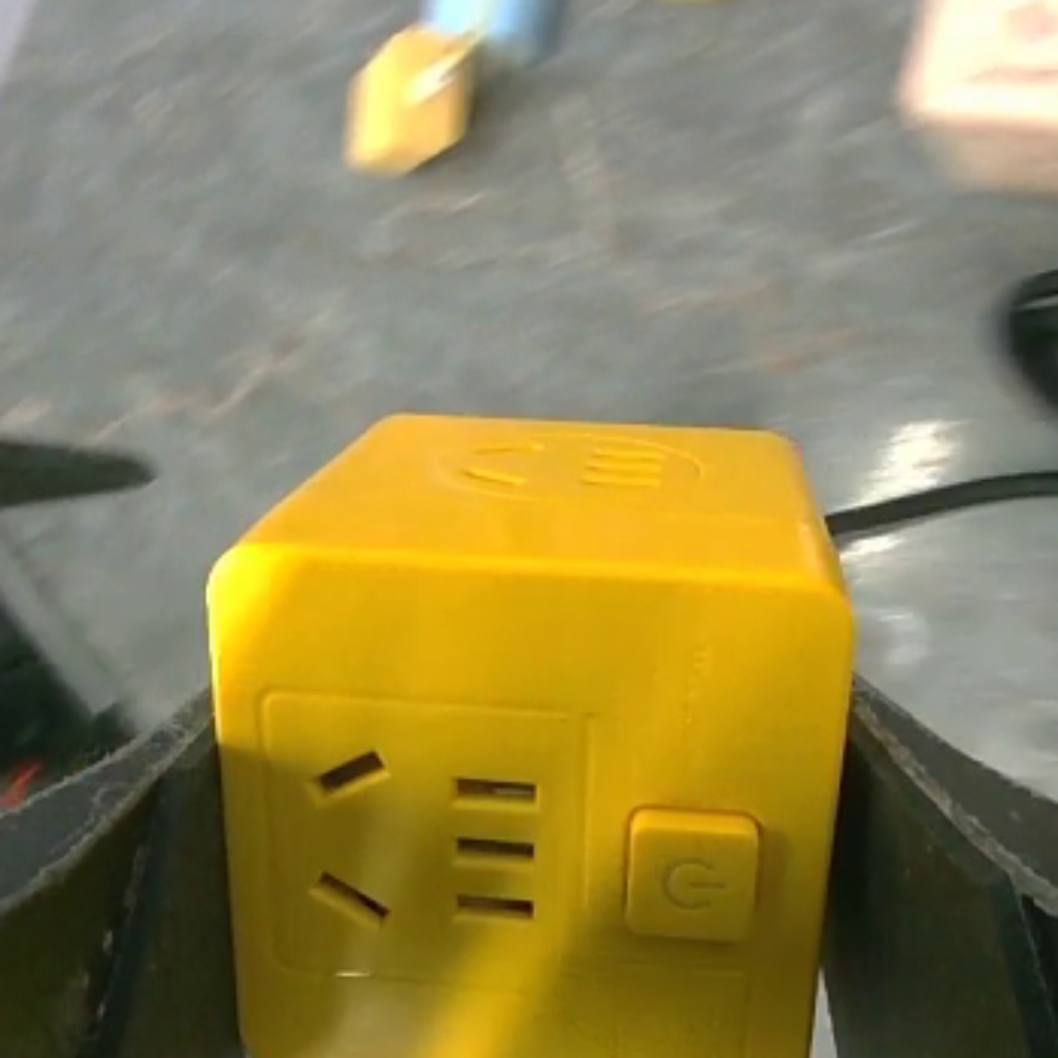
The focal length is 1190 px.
If someone looked at this image through the back of the sheet, on which side of the power button at pixel (692, 859) would they see the yellow cube at pixel (532, 662), right or left?
[a] right
[b] left
a
With image rows numbered from the top starting at zero, is the row number of the power button at pixel (692, 859) smaller than that of the yellow cube at pixel (532, 662)?
[a] no
[b] yes
a
After rotating the image 360 degrees, does the power button at pixel (692, 859) appear to the left of the yellow cube at pixel (532, 662)?
[a] yes
[b] no
b
